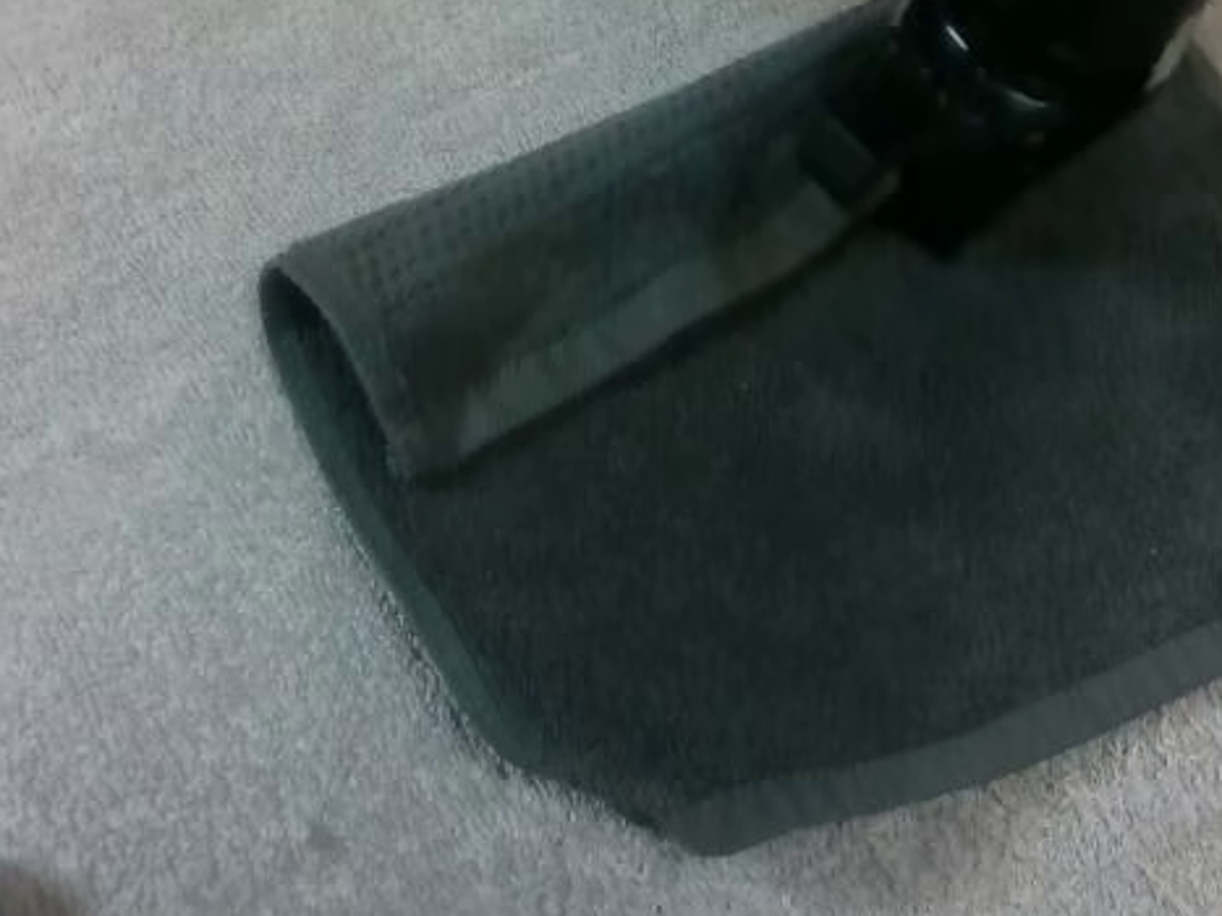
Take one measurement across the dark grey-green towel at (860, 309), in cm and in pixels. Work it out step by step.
Real span ≈ 20.4 cm
Endpoints: (756, 59), (1046, 755)
Span in pixels = √((1046 - 756)² + (755 - 59)²) = 754 px
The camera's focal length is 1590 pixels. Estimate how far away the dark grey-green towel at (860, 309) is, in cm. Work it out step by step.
Depth = focal length × real span / span in pixels = 1590 × 20.4 / 754 = 43.0 cm
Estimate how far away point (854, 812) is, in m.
0.391
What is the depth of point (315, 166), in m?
0.418
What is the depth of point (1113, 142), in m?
0.465
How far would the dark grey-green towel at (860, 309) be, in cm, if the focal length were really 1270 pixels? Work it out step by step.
Depth = focal length × real span / span in pixels = 1270 × 20.4 / 754 = 34.4 cm
